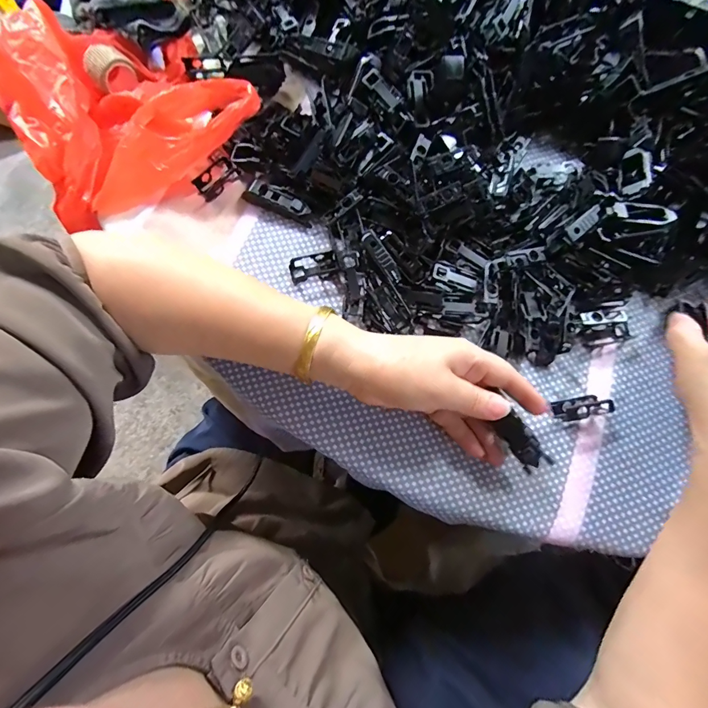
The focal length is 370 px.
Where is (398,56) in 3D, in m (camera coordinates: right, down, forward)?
(0.037, -0.249, 0.308)

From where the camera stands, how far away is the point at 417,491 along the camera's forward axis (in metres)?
0.266

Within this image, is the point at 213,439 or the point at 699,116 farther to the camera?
the point at 213,439

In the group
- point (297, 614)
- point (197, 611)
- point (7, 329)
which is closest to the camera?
point (7, 329)

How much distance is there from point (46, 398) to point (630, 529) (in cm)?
38.1

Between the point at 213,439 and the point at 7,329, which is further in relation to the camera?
the point at 213,439

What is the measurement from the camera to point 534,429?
0.932ft

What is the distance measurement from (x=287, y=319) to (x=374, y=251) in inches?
3.86

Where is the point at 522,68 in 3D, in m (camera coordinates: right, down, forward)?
(0.148, -0.252, 0.324)

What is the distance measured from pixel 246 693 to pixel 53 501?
0.150 m

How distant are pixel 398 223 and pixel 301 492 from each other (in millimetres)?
361

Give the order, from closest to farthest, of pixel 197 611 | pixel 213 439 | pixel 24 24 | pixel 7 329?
pixel 7 329 → pixel 197 611 → pixel 24 24 → pixel 213 439

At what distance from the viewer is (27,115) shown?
1.003ft

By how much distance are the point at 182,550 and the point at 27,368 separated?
14.8 centimetres

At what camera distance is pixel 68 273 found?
0.213 meters

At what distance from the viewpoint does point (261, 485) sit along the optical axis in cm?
46.1

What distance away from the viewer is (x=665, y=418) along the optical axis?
288 millimetres

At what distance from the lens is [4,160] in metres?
1.384

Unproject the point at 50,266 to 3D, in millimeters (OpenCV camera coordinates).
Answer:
(-173, -50, 210)

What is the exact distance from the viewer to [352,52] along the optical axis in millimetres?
314

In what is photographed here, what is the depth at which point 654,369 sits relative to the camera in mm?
298

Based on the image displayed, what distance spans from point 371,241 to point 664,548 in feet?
0.964
